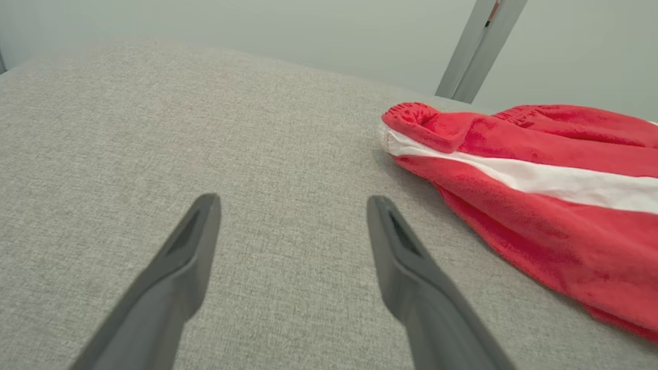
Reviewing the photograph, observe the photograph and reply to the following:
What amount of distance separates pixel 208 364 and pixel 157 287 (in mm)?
100

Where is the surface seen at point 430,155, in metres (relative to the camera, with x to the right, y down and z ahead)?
(0.063, -0.019, 0.241)

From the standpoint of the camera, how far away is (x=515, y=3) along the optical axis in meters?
0.64

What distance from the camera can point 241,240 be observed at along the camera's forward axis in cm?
20.0

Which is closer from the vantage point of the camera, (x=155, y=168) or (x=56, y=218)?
(x=56, y=218)

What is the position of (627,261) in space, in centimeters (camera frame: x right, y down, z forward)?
(15.5, 4.0, 20.7)

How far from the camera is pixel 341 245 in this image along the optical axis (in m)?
0.21

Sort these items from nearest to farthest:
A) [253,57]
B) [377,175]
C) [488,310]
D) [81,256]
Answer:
[81,256], [488,310], [377,175], [253,57]

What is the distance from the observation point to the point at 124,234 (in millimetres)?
185

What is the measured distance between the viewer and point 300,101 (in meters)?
0.33

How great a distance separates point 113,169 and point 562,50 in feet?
2.44

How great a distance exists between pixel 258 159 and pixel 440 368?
0.677 ft

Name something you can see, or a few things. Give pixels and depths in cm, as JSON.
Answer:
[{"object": "garment", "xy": [586, 205], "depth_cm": 23.4}]

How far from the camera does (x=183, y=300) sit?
0.250ft

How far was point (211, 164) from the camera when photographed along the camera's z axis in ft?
0.79

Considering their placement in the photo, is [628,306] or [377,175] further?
[377,175]

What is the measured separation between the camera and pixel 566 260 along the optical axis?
0.21m

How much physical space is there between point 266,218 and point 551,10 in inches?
26.15
